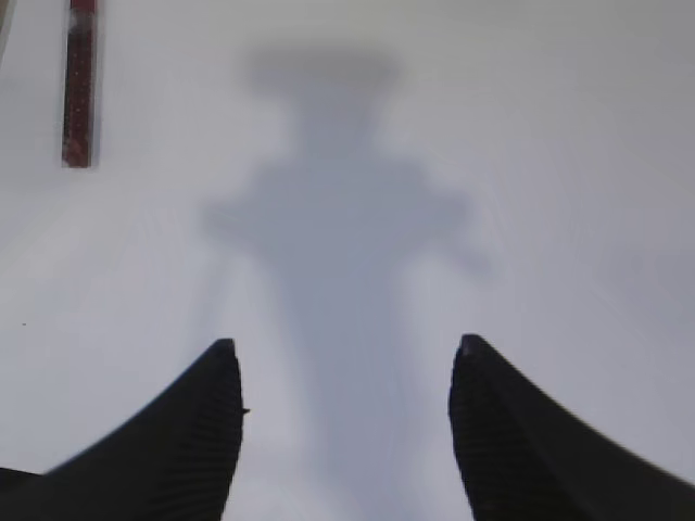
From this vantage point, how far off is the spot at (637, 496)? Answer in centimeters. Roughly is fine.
6
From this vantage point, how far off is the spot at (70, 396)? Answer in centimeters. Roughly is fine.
32
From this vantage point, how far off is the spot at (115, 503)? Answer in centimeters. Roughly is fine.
6
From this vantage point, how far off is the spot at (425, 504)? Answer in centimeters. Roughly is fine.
34
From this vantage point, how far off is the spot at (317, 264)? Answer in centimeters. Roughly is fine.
34
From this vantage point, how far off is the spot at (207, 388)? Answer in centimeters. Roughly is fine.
9
